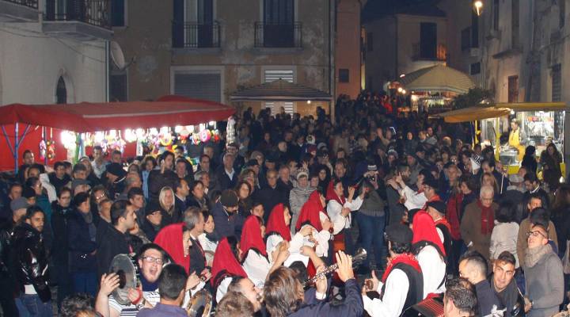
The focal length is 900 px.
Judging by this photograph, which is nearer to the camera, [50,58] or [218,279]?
[218,279]

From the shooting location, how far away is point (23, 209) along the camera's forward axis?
32.3 feet

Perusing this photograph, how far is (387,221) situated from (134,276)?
26.4ft

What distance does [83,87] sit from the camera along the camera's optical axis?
76.9 ft

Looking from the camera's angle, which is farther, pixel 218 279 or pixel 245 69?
pixel 245 69

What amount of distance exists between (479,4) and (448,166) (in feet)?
44.3

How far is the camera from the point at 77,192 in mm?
11641

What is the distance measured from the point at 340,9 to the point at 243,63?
19.5 meters

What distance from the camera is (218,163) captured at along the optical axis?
18359mm

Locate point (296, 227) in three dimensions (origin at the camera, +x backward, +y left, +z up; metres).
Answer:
(-11.45, -0.15, -0.87)

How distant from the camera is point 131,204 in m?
9.13

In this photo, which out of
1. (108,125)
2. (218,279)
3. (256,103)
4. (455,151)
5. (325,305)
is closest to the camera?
(325,305)

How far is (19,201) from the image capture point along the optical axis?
32.7 ft

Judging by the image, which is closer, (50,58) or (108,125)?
(108,125)

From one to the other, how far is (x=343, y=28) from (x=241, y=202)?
3990 cm

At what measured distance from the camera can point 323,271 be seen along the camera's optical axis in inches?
256

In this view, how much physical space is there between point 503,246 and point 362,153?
7.61 metres

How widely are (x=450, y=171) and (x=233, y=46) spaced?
751 inches

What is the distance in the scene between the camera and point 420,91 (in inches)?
985

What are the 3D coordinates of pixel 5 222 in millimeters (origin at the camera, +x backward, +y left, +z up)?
(-9383, 2914, -665)

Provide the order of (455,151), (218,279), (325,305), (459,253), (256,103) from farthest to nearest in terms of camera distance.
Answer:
(256,103)
(455,151)
(459,253)
(218,279)
(325,305)

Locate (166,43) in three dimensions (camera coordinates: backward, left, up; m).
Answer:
(-32.25, 4.25, 4.13)

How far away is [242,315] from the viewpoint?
560 centimetres
